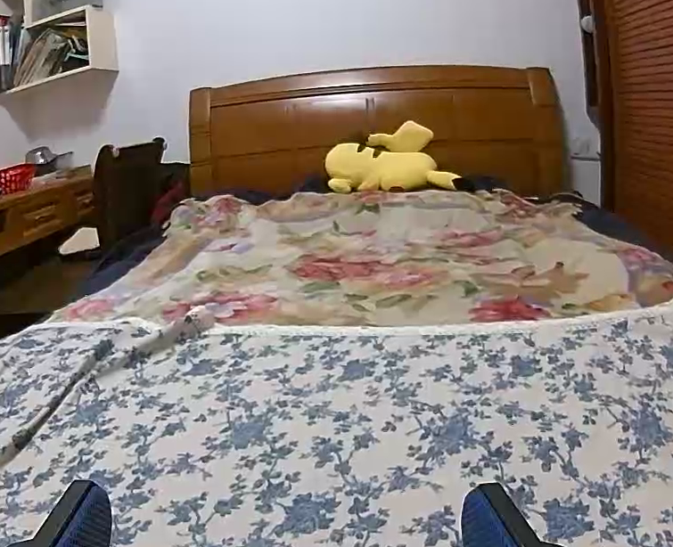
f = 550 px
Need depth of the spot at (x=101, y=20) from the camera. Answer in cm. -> Its depth is about 209.1 cm.
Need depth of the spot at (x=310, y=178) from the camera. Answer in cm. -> Its depth is about 215.9 cm.
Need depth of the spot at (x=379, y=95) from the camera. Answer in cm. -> Its depth is about 216.4 cm.
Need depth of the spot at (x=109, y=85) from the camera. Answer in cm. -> Its depth is about 224.4 cm.
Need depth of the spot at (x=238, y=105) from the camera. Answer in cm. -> Its depth is about 221.1 cm.
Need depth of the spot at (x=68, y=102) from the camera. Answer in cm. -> Its depth is about 226.4 cm.
